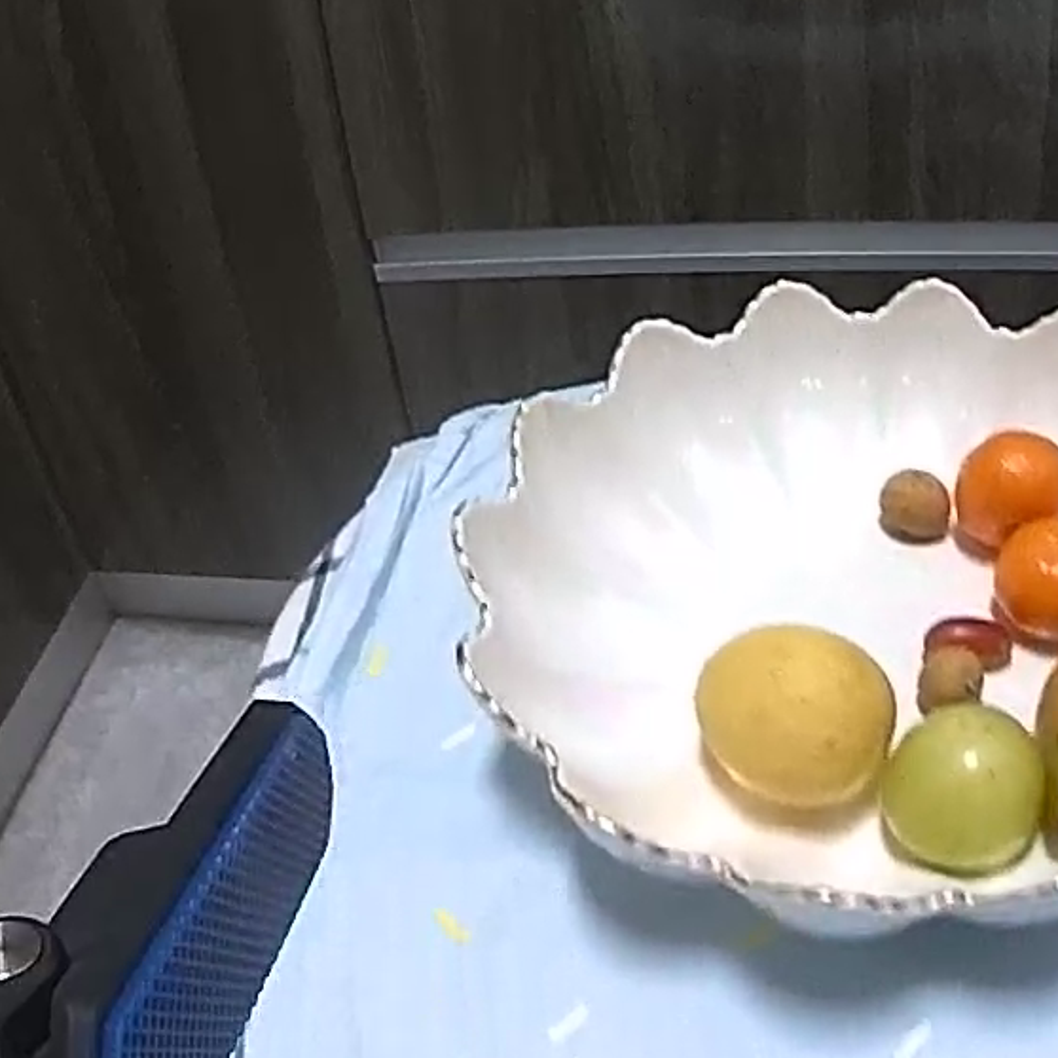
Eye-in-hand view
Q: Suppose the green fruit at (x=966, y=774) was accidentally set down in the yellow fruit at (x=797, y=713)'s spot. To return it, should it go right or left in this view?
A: Right.
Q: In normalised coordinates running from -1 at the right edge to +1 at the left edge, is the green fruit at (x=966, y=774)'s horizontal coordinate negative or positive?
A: Negative.
